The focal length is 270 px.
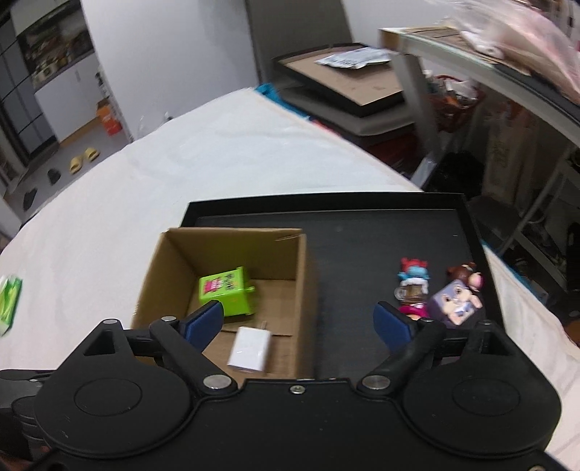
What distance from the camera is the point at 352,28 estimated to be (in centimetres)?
78.6

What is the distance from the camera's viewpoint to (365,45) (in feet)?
2.59

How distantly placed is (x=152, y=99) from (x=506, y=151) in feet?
5.44

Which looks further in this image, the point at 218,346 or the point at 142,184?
the point at 142,184

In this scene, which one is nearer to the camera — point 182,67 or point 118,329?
point 118,329

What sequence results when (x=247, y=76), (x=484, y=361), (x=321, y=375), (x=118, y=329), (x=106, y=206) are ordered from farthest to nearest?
(x=247, y=76) → (x=106, y=206) → (x=321, y=375) → (x=118, y=329) → (x=484, y=361)

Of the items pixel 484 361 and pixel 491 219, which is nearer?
pixel 484 361

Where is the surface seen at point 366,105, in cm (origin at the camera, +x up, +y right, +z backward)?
(30.5, 15.7, -54.9)

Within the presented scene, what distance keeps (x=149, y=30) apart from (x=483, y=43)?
1538 millimetres

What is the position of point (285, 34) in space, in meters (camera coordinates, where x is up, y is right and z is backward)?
(0.667, -0.040, -0.691)

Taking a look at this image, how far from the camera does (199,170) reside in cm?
48.5

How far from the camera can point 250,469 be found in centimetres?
3.3

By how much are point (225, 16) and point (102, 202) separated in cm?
139.8

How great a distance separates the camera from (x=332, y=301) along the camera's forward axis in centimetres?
30.7

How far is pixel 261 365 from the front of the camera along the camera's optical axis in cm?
24.0

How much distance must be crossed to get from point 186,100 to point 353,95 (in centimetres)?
121.4

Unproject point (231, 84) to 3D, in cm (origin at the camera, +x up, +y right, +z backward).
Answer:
(99.1, -42.7, -148.7)

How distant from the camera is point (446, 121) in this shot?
1.677 feet

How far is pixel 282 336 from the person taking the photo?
28.0cm

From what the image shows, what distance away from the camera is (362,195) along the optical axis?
1.175 feet

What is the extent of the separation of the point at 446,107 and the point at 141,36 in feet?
4.90

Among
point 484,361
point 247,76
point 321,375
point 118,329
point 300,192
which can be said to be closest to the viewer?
point 484,361

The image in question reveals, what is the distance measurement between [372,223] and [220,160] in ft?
1.04
